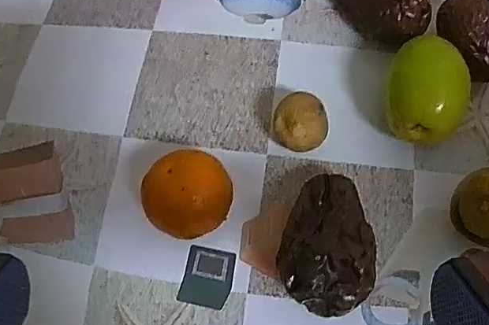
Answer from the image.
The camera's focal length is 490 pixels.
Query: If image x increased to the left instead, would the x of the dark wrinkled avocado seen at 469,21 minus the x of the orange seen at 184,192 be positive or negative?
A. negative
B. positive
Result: A
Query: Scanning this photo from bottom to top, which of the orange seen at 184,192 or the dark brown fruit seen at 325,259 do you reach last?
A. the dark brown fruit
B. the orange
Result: B
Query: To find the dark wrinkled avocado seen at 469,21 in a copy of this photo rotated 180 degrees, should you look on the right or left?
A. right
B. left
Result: B
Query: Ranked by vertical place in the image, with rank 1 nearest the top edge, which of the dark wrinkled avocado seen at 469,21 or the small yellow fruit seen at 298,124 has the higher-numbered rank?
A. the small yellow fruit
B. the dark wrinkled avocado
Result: A
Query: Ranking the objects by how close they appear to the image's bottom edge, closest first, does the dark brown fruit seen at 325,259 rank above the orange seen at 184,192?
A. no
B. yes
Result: B
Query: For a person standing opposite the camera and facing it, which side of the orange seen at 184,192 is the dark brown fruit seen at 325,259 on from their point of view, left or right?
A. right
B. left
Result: B
